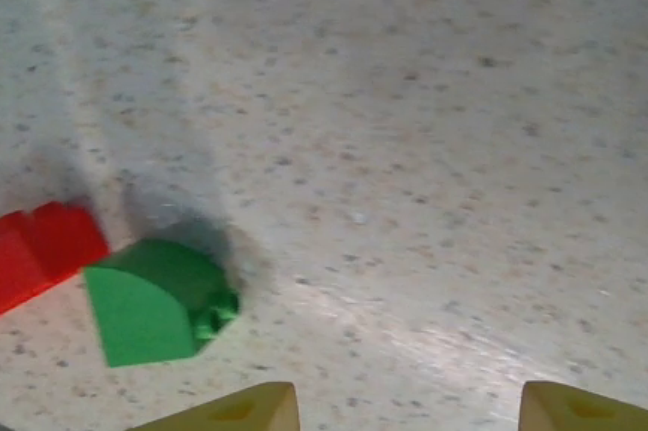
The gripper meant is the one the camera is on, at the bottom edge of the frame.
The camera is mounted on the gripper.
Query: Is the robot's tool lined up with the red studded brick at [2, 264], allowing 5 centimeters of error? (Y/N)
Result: N
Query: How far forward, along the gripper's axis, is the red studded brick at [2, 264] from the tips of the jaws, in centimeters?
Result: approx. 7 centimeters
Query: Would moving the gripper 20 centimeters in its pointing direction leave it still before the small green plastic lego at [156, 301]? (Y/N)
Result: N
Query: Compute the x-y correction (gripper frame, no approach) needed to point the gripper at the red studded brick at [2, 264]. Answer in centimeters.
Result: 12 centimeters left; 2 centimeters down
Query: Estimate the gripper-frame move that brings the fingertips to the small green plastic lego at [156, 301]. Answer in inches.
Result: 3 inches left; 1 inch down; 3 inches forward
